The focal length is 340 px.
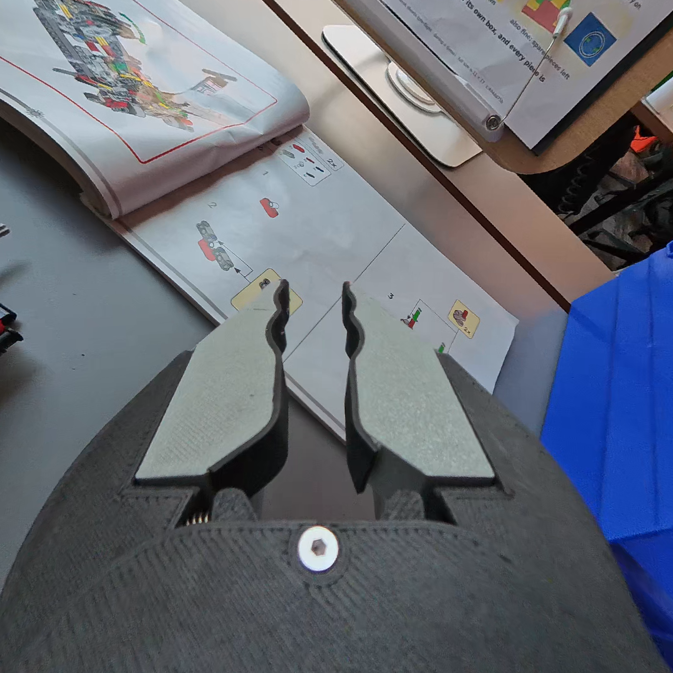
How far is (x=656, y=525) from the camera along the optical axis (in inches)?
6.45

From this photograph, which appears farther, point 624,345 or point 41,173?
point 624,345

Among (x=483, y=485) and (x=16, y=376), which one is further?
(x=16, y=376)

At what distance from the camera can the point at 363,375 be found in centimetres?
8.8

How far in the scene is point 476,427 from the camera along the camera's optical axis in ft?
0.252

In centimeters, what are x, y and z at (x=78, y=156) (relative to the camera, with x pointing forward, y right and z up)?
(14.2, -11.9, 8.3)

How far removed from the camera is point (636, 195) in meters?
1.470

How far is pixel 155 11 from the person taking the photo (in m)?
0.235

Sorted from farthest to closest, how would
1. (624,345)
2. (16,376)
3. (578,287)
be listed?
(578,287) > (624,345) > (16,376)

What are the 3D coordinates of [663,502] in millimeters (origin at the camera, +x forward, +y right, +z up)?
(168, 148, -75)

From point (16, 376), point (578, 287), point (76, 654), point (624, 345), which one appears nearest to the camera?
point (76, 654)

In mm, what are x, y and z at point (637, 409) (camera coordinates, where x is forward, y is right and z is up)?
(217, 179, -43)

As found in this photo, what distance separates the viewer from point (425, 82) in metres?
0.297

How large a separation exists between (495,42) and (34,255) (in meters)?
0.371

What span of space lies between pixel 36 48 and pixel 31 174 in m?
0.076

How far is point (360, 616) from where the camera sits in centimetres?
4.6

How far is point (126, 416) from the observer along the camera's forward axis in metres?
0.073

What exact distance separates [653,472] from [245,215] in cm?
26.3

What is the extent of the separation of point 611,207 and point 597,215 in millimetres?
57

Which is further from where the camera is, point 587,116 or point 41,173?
point 587,116

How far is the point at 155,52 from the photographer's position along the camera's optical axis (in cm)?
21.4

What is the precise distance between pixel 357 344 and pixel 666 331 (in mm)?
259

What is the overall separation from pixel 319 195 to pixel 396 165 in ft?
0.407
